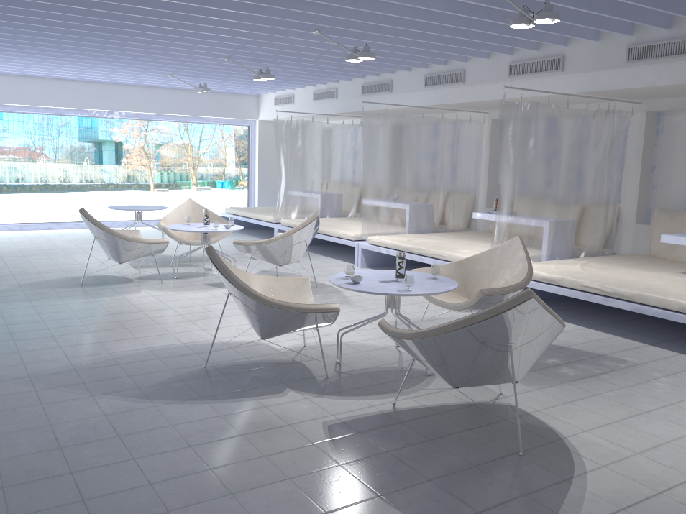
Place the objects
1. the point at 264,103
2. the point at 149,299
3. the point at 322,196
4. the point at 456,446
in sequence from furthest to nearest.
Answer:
the point at 264,103 → the point at 322,196 → the point at 149,299 → the point at 456,446

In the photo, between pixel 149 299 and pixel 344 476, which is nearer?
pixel 344 476

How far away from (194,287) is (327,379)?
115 inches

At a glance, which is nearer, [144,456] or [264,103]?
[144,456]

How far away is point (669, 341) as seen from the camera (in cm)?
487

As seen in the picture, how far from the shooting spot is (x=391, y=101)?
868cm

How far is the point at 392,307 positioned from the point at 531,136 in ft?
8.84

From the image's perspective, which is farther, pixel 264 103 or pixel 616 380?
pixel 264 103

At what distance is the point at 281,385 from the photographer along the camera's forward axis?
366 cm

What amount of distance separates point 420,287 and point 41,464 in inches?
88.5

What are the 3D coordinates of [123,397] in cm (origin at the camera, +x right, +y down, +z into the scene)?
(-118, 75, 341)

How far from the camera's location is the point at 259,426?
3.09 m

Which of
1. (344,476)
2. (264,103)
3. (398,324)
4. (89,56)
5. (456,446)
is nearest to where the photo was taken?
(344,476)

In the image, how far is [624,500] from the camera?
251 centimetres

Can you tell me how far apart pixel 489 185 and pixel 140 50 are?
4.75 metres

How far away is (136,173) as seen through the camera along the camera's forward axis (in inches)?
505

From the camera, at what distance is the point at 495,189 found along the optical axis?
28.6 feet

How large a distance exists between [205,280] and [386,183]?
255cm

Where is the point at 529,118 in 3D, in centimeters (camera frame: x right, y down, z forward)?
(171, -127, 586)

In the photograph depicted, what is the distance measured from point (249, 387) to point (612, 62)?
454cm

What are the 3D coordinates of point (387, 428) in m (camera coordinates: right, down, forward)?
(0.22, 0.84, 3.11)

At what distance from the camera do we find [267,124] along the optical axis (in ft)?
40.4

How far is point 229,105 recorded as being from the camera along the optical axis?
11822mm
